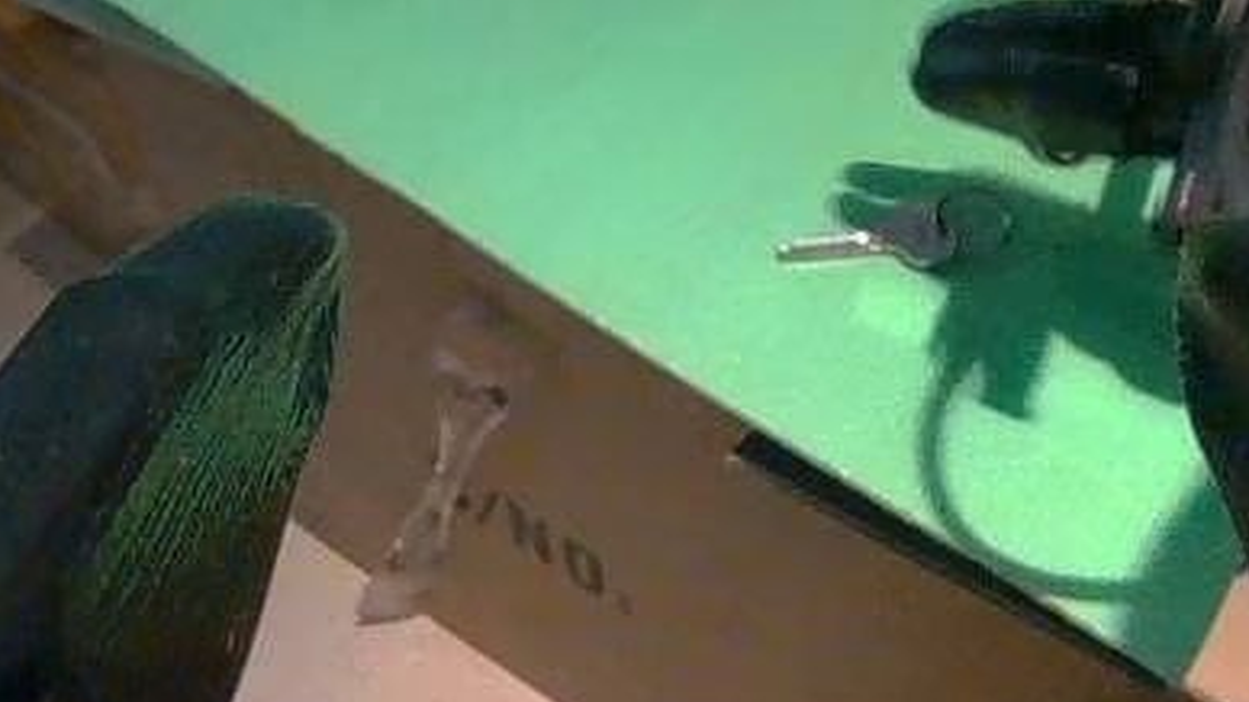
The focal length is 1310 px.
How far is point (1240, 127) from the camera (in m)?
0.257
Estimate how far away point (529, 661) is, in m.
0.788
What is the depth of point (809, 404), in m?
0.345
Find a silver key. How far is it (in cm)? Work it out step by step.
Position in the image: (912, 233)
Edge pixels: (776, 251), (956, 231)
Span in the image = sqrt((956 - 776)**2 + (251 - 231)**2) = 181 px
True span ~ 5.3 cm
Distance = focal length * true span / span in the image = 1310 * 5.3 / 181 = 38.4 cm
